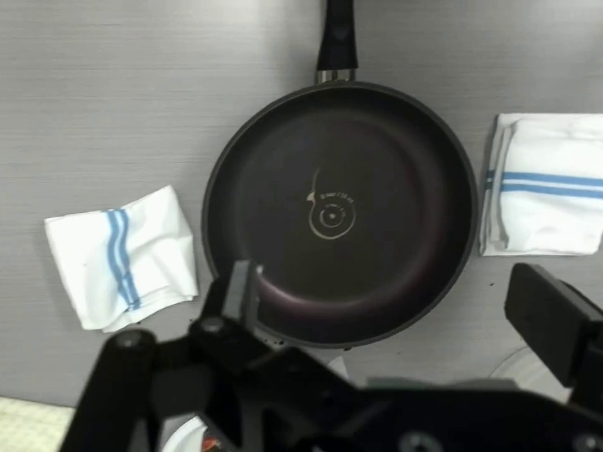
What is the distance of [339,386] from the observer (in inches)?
3.44

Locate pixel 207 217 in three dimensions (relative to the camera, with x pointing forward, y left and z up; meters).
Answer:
(0.526, 0.108, 0.010)

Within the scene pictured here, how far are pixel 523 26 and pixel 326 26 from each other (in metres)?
0.23

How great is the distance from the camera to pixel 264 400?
0.09 metres

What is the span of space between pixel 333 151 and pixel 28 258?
403 millimetres

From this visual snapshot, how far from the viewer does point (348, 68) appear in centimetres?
50.0

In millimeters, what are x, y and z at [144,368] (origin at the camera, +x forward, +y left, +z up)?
(96, 33, -30)

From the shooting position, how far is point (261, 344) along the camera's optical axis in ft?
0.35

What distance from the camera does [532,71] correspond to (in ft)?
1.77

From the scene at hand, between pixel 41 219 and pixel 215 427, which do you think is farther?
pixel 41 219

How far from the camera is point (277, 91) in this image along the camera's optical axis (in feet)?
1.75

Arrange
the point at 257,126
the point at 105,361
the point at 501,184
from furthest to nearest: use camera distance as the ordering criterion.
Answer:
the point at 501,184, the point at 257,126, the point at 105,361

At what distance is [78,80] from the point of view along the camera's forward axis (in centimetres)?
51.7

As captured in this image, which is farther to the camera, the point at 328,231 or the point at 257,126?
the point at 328,231

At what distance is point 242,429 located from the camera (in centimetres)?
10.2

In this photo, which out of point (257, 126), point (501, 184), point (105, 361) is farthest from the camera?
point (501, 184)

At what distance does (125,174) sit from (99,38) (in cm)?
15.3

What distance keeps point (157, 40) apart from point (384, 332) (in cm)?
43.5

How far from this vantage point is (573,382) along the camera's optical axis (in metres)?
0.13

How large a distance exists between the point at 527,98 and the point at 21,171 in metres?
0.61

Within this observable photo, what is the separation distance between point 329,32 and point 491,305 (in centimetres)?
41.0

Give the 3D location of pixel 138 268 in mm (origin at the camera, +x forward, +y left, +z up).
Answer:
(562, 200, -52)

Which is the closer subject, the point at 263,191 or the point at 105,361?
the point at 105,361
